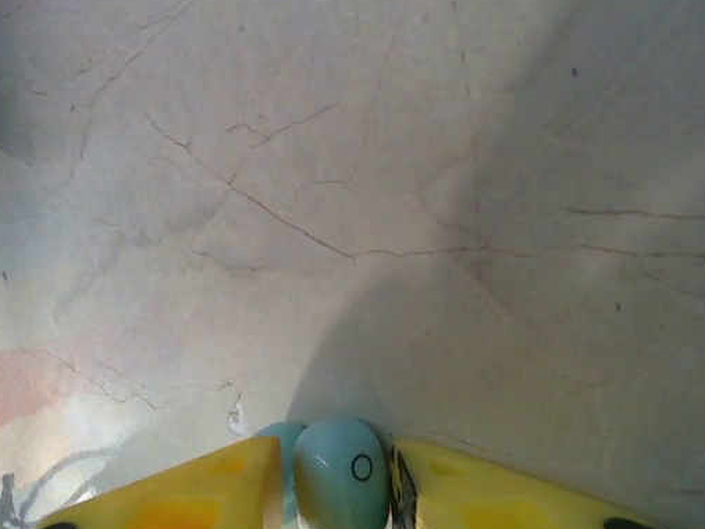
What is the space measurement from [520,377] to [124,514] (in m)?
0.053

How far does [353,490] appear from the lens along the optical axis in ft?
0.282

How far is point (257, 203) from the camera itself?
10.1 cm

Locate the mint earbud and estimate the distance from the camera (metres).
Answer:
[341,483], 0.086 metres

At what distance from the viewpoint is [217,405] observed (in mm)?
126

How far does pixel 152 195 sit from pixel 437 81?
77 millimetres

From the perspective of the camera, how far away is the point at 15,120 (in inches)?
6.38

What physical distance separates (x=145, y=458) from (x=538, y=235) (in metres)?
0.138

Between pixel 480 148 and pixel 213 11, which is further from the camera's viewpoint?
pixel 213 11

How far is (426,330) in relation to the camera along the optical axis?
83 millimetres

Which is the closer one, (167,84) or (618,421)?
(618,421)

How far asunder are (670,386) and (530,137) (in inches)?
1.29

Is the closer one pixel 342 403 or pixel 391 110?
pixel 391 110

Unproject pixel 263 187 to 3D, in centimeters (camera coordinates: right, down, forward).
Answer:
(-1.6, -1.4, 9.8)

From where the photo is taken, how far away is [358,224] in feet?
0.284

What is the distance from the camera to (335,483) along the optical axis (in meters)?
0.086

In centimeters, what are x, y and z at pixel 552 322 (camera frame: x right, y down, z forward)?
(2.5, 0.7, 7.0)

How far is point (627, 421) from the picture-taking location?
6.7cm
